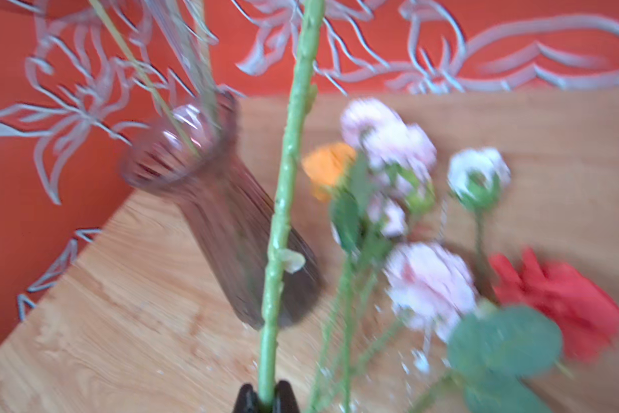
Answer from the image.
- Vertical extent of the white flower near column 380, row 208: 52 mm
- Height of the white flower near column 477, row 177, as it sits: 44 mm
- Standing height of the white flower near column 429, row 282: 54 mm
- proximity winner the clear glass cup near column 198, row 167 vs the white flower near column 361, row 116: the clear glass cup
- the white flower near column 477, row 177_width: 59 mm
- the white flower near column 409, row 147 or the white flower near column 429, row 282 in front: the white flower near column 429, row 282
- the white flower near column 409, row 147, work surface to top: 85 mm
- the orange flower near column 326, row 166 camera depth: 406 mm
